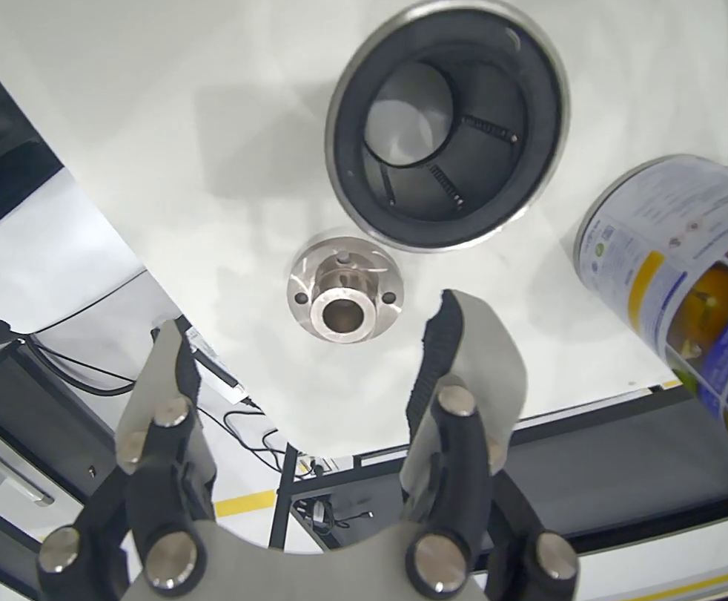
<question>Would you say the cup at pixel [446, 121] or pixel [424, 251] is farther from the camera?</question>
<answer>The cup at pixel [446, 121]</answer>
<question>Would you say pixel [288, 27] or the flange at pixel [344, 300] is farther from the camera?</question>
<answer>The flange at pixel [344, 300]</answer>
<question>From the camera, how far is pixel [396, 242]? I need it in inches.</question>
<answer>3.6 inches</answer>
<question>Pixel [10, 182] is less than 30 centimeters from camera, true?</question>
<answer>No</answer>
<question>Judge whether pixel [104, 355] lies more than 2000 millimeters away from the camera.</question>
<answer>No</answer>
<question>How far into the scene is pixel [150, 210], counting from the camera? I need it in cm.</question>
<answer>15.4 centimeters</answer>
